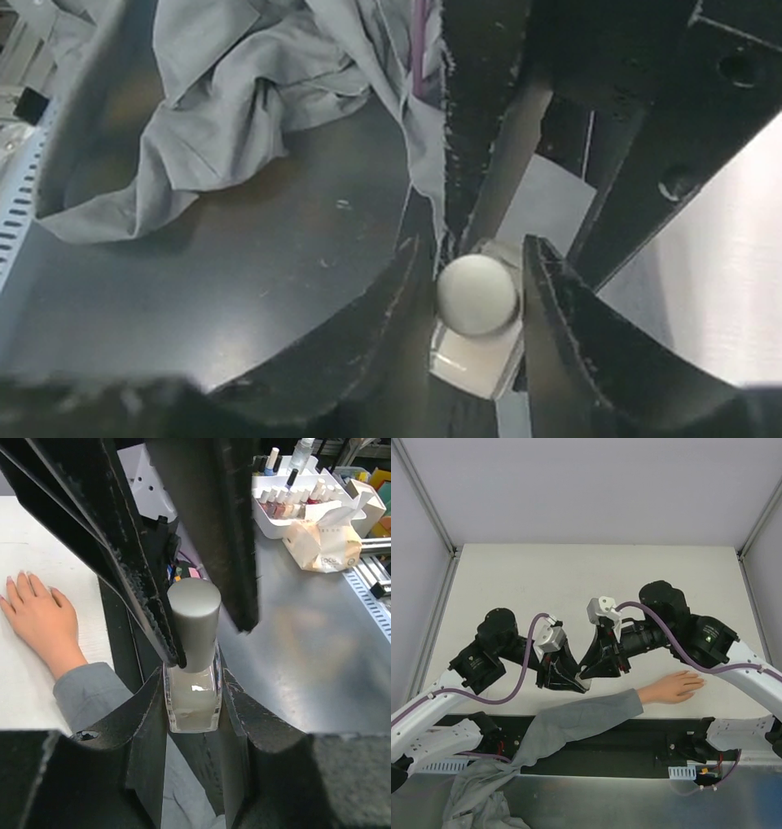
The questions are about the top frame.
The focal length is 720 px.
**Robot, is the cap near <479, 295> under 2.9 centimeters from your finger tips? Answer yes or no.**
yes

